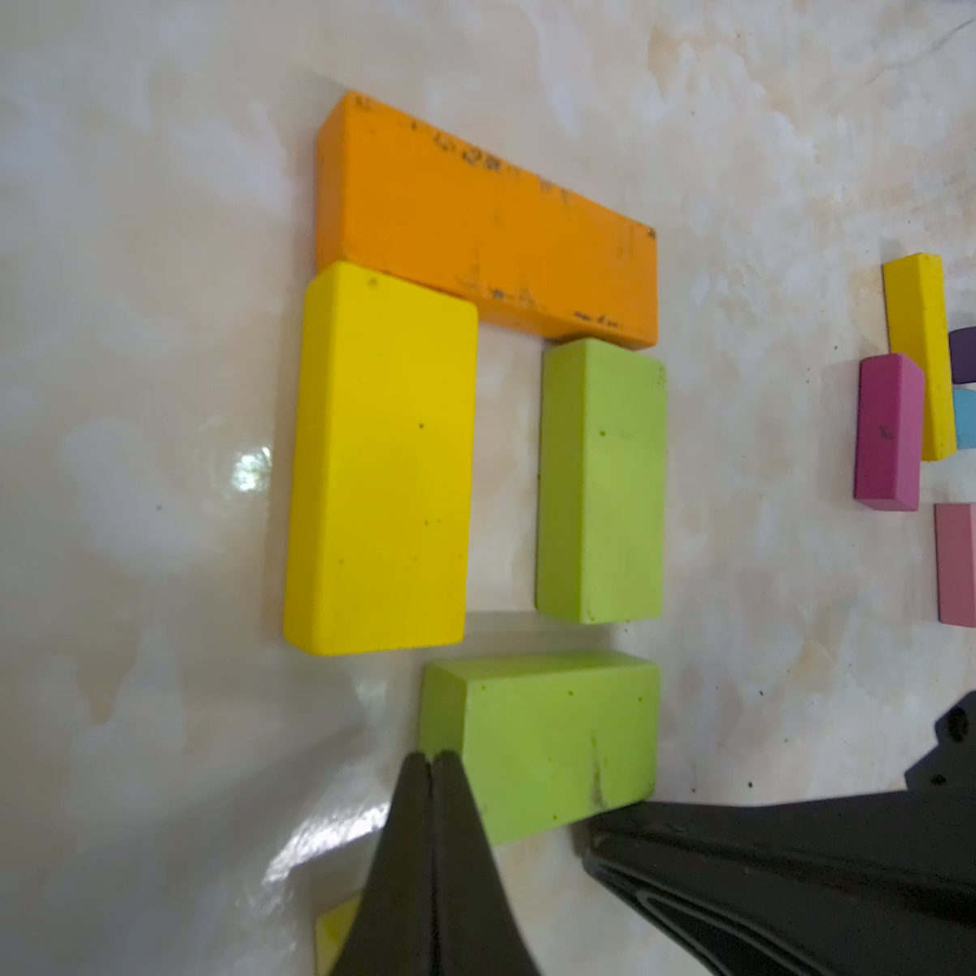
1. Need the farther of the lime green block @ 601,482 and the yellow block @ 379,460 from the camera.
I'd go with the lime green block.
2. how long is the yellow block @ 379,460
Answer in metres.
That's around 0.060 m.
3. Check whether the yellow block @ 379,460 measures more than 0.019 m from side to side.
yep
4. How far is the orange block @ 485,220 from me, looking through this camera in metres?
Somewhere near 0.107 m.
